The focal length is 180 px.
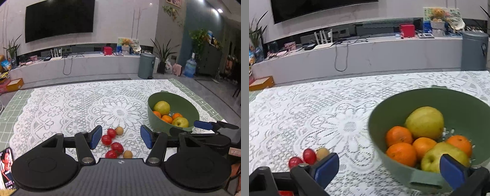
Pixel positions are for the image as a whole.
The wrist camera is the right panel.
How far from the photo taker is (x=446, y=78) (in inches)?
22.10

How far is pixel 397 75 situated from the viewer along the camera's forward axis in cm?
61.8

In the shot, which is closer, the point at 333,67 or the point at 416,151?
the point at 416,151

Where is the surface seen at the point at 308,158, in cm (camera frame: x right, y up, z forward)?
(-11.0, -10.4, 30.2)

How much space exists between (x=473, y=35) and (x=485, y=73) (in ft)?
3.363

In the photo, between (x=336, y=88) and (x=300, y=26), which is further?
(x=300, y=26)

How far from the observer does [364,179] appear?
271mm

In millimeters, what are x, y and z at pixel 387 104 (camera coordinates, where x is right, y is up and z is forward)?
(31, -11, 315)

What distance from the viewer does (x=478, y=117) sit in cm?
27.2

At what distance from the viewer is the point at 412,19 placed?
71.49 inches

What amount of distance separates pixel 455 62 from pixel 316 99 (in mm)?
1552

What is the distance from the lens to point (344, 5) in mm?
1723

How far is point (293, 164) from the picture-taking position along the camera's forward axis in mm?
284

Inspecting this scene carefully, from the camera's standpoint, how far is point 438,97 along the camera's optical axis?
32.7cm

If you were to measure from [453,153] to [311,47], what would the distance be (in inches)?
76.39

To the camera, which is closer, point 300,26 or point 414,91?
point 414,91

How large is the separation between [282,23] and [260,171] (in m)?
2.312
